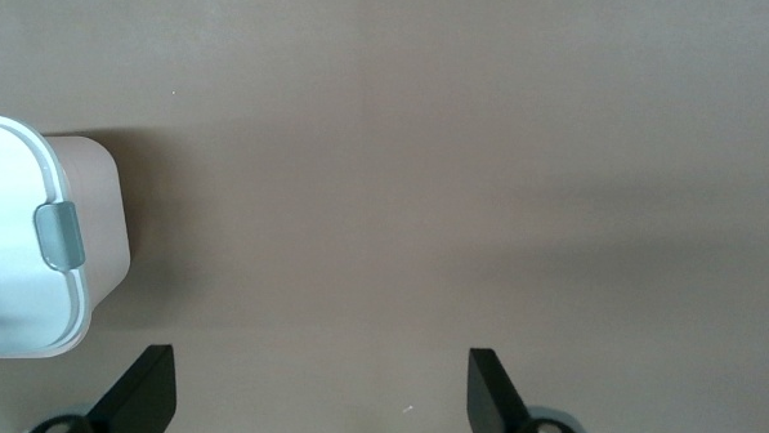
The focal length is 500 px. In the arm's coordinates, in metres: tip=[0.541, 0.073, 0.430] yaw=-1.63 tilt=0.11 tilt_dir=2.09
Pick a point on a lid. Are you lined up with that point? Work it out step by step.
Lid: at (14, 254)
Going straight down, the gripper lands at: (381, 165)
Gap right in the image ≈ -0.340 m
Gap up in the image ≈ -0.059 m
Image right, in the arm's axes = (cos(yaw), sin(yaw)) = (cos(-1.63), sin(-1.63)) = (-0.059, -0.998)
Image up, in the arm's axes = (-sin(yaw), cos(yaw)) = (0.998, -0.059)
Move = gap right × image right + gap up × image up = -0.340 × (-0.059, -0.998) + (-0.059) × (0.998, -0.059) = (-0.039, 0.343) m
New position = tip + move = (0.541, 0.073) + (-0.039, 0.343) = (0.502, 0.416) m
Distance to move = √((-0.039)² + 0.343²) = 0.345 m
Lined up (within 0.02 m)? 0.345 ≥ 0.02, so no
